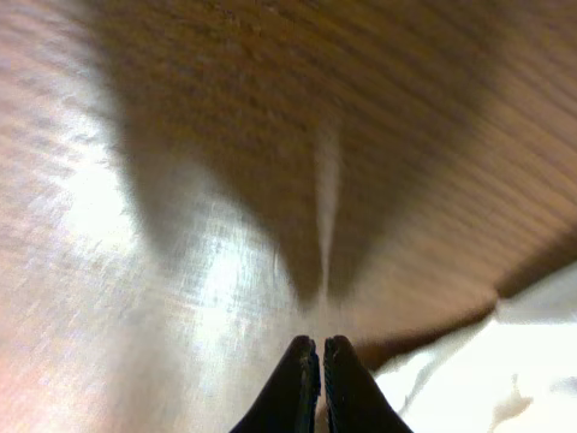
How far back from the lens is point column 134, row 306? The camera is 10.0 centimeters from point column 134, row 306.
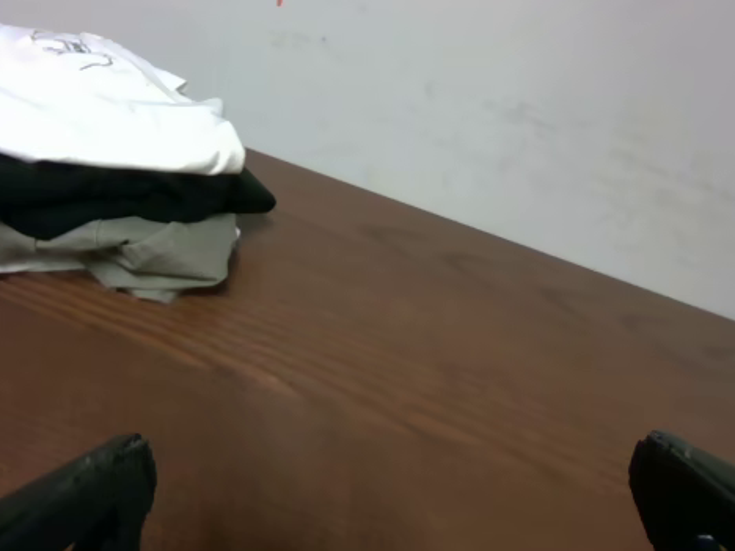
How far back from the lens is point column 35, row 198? The camera is 30.0 centimeters from point column 35, row 198.
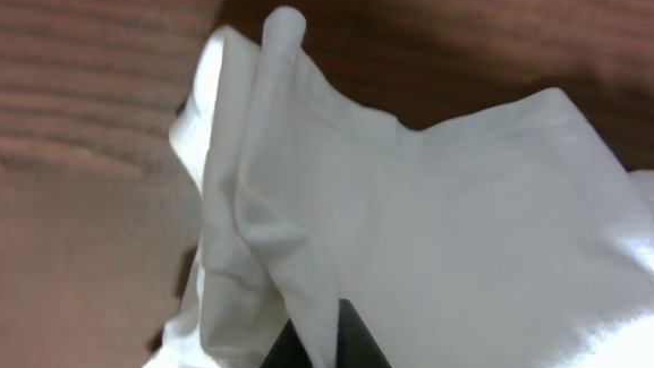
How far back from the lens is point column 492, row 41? The camera is 15.8 centimeters from point column 492, row 41.
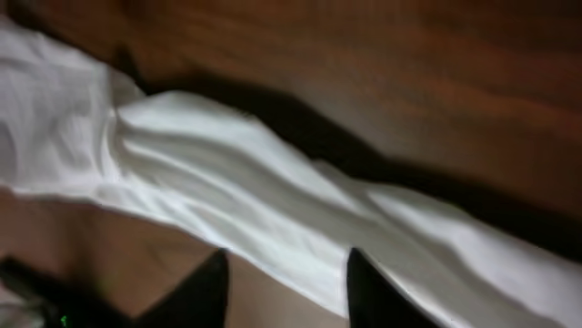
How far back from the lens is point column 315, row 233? The camera is 21.9 centimeters from point column 315, row 233.
